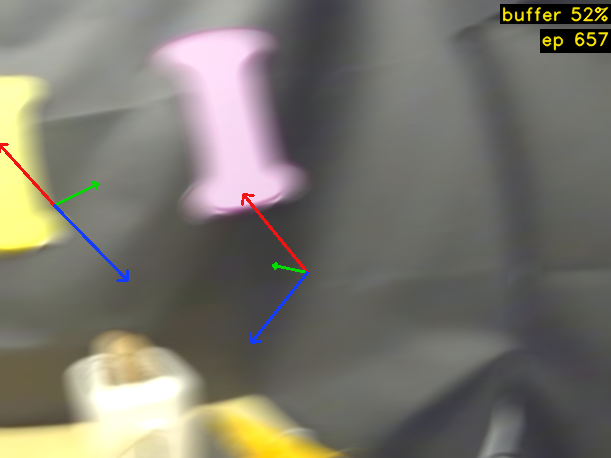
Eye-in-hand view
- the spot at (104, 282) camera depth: 66.2 centimeters
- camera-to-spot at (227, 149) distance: 69.9 centimeters
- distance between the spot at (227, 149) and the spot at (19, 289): 38.7 centimeters
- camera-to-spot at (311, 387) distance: 75.9 centimeters
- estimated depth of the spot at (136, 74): 69.5 centimeters
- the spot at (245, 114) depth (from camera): 70.8 centimeters
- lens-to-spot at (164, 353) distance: 70.4 centimeters
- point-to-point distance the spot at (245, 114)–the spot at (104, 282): 34.8 centimeters
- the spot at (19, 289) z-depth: 62.7 centimeters
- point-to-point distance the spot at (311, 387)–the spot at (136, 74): 61.5 centimeters
